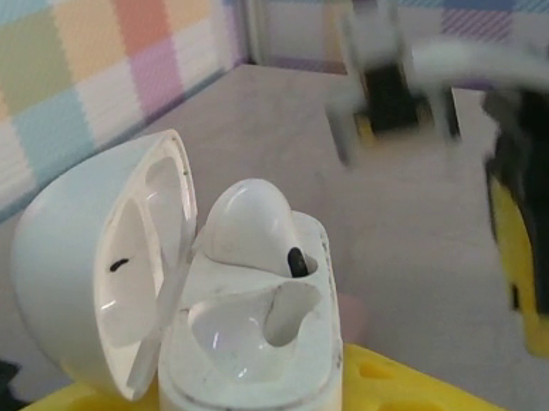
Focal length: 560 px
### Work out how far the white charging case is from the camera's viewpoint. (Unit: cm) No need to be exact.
6 centimetres.

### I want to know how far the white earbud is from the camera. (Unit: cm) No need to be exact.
8 centimetres.

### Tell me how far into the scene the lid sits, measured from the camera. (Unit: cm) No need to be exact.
6 centimetres.

